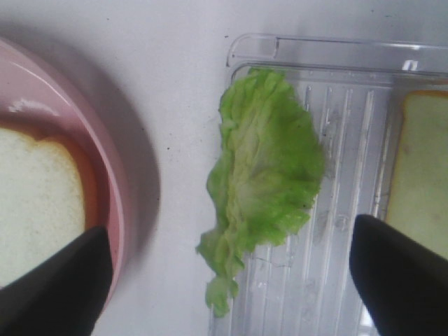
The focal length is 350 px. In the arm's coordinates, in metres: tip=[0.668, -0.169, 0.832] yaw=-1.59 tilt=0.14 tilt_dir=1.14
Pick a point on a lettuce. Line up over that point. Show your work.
Lettuce: at (263, 183)
Spot straight below the gripper: (226, 237)
Gap right in the picture ~ 0.014 m
Gap up in the picture ~ -0.007 m, after correcting for the viewing angle (in raw pixels, the point is above the landing spot)
Picture right, in the arm's axes = (cos(yaw), sin(yaw)) = (cos(-1.59), sin(-1.59)) = (-0.019, -1.000)
Picture up, in the arm's axes = (-sin(yaw), cos(yaw)) = (1.000, -0.019)
Move = gap right * picture right + gap up * picture up = 0.014 * (-0.019, -1.000) + (-0.007) * (1.000, -0.019) = (-0.007, -0.014) m
New position = tip + move = (0.668, -0.169) + (-0.007, -0.014) = (0.661, -0.183) m
Length of the move = sqrt((-0.007)**2 + (-0.014)**2) = 0.016 m
Already lined up (within 0.02 m)? 0.016 < 0.02, so yes
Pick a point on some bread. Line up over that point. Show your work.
Bread: at (49, 208)
Spot straight below the gripper: (226, 237)
Gap right in the picture ~ -0.108 m
Gap up in the picture ~ -0.026 m, after correcting for the viewing angle (in raw pixels, the point is above the landing spot)
Picture right, in the arm's axes = (cos(yaw), sin(yaw)) = (cos(-1.59), sin(-1.59)) = (-0.019, -1.000)
Picture up, in the arm's axes = (-sin(yaw), cos(yaw)) = (1.000, -0.019)
Move = gap right * picture right + gap up * picture up = -0.108 * (-0.019, -1.000) + (-0.026) * (1.000, -0.019) = (-0.024, 0.108) m
New position = tip + move = (0.668, -0.169) + (-0.024, 0.108) = (0.644, -0.061) m
Length of the move = sqrt((-0.024)**2 + 0.108**2) = 0.111 m
Already lined up (within 0.02 m)? 0.111 >= 0.02, so no
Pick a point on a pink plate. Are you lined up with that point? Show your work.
Pink plate: at (36, 94)
Spot straight below the gripper: (226, 237)
Gap right in the picture ~ -0.121 m
Gap up in the picture ~ 0.036 m
Picture right, in the arm's axes = (cos(yaw), sin(yaw)) = (cos(-1.59), sin(-1.59)) = (-0.019, -1.000)
Picture up, in the arm's axes = (-sin(yaw), cos(yaw)) = (1.000, -0.019)
Move = gap right * picture right + gap up * picture up = -0.121 * (-0.019, -1.000) + 0.036 * (1.000, -0.019) = (0.038, 0.120) m
New position = tip + move = (0.668, -0.169) + (0.038, 0.120) = (0.706, -0.049) m
Length of the move = sqrt(0.038**2 + 0.120**2) = 0.126 m
Lined up (within 0.02 m)? 0.126 >= 0.02, so no
